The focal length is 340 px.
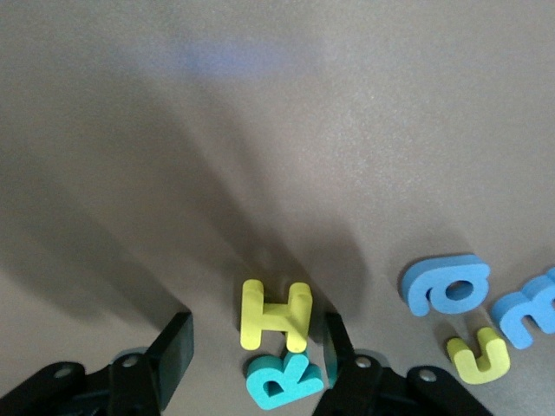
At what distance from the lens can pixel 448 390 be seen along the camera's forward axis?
0.098 meters

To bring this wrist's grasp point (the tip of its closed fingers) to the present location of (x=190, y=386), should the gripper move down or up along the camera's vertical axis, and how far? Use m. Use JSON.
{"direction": "down", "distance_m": 0.024}

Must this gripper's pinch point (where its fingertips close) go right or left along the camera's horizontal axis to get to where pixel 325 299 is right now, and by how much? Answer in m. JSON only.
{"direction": "right", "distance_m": 0.030}

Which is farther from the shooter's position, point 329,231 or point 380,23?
point 329,231

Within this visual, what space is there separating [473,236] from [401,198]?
0.119ft

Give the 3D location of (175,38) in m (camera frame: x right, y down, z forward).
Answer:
(-0.034, -0.057, 0.110)

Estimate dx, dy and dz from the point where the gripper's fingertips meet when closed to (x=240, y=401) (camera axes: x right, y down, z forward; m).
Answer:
(-0.010, 0.035, 0.006)

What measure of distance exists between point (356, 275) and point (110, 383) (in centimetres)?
9.8

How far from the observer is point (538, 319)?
144 mm

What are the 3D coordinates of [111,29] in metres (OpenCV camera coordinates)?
(-0.055, -0.059, 0.108)

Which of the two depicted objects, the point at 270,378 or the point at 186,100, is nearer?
the point at 186,100

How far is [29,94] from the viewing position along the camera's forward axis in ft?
0.377

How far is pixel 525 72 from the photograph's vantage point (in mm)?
115

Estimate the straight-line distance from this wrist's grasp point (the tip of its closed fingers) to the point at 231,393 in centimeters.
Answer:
3.3

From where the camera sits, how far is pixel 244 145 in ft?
0.403

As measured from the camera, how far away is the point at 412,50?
112 millimetres

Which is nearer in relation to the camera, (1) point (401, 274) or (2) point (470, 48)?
(2) point (470, 48)

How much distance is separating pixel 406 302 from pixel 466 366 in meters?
0.046

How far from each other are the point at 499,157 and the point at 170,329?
0.146m

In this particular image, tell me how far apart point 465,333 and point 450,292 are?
0.092ft

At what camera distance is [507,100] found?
11.8 centimetres

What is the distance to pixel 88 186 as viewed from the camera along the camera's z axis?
12.7cm

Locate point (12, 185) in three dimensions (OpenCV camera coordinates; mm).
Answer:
(-102, -10, 126)

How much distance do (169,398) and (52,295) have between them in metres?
0.068

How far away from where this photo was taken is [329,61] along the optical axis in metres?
0.113
